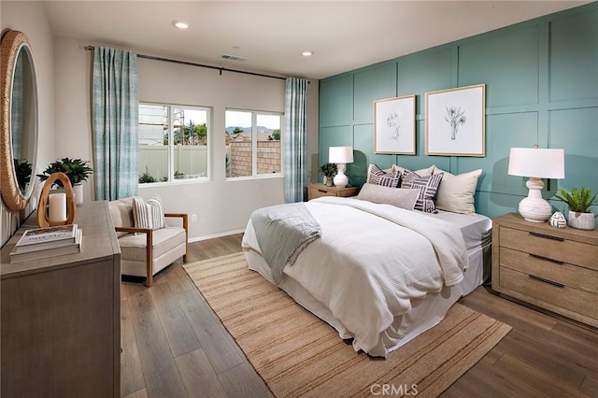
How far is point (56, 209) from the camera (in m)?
1.871
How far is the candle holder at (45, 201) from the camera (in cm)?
186.5
